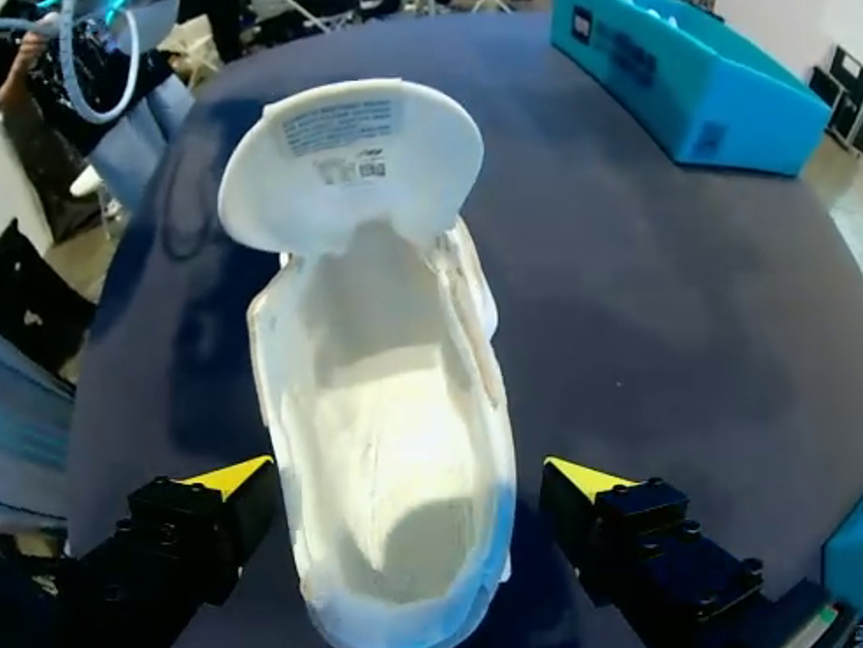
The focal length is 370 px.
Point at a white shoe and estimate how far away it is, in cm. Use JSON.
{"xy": [353, 174], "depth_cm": 10.1}
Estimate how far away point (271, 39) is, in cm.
226.2
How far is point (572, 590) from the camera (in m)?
0.154
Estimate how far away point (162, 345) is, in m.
0.258
